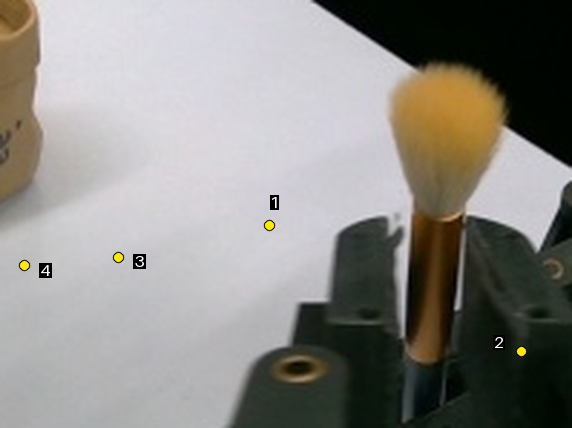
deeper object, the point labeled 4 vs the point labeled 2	the point labeled 4
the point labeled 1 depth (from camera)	30.6cm
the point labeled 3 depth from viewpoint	26.8cm
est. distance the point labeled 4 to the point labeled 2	22.0cm
